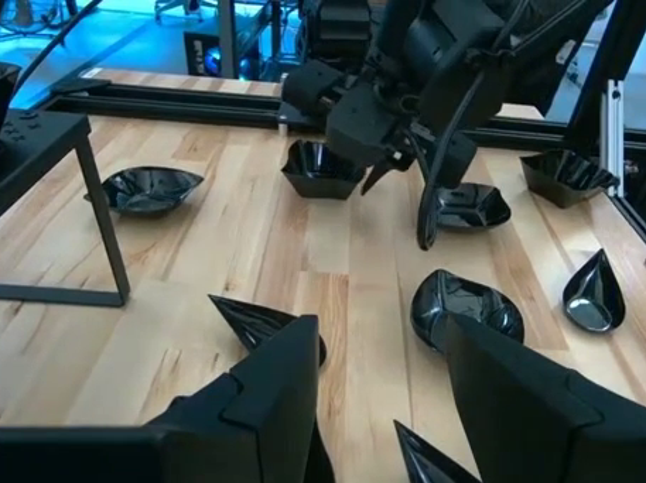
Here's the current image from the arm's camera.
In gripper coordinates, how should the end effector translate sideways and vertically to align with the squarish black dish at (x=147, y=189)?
21 cm to the left / 4 cm down

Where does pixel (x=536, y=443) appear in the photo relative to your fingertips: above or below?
below

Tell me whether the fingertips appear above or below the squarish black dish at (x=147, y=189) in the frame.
below

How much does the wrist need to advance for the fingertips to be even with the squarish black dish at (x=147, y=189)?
36 cm

